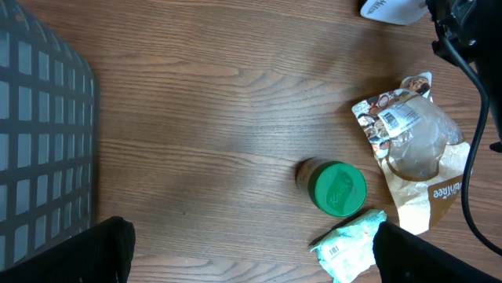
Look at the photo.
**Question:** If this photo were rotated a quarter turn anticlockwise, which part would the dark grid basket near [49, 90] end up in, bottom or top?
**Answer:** Bottom.

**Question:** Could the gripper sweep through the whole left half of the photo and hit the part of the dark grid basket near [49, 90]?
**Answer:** Yes.

